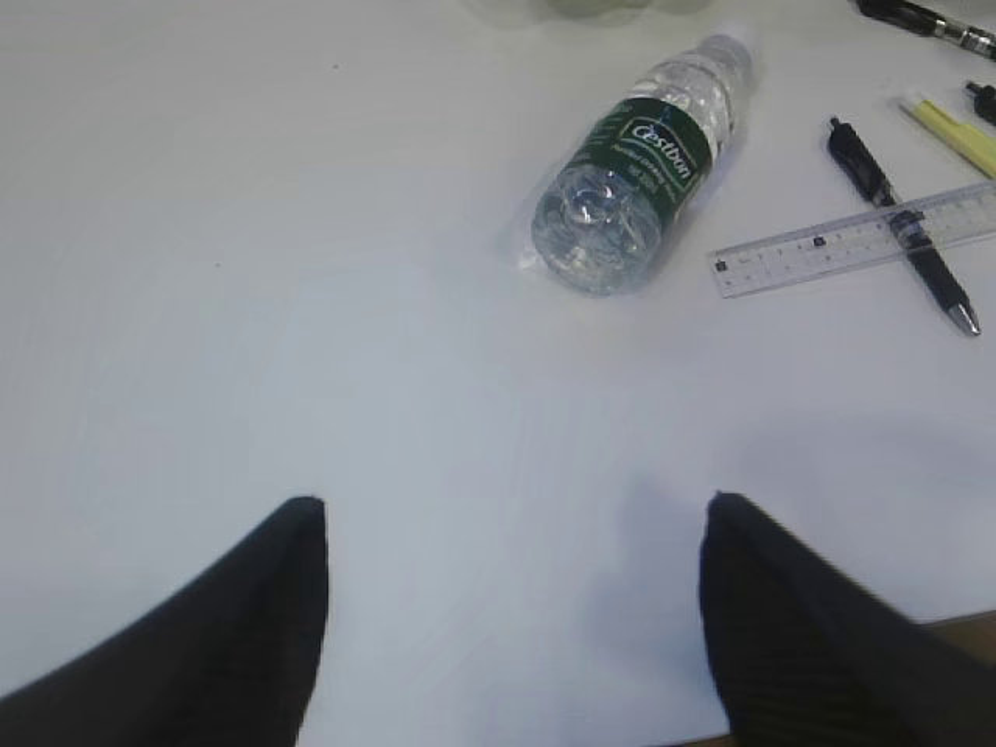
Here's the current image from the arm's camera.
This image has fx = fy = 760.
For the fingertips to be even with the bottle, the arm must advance 0.265m.
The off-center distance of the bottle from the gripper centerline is 0.061m to the right.
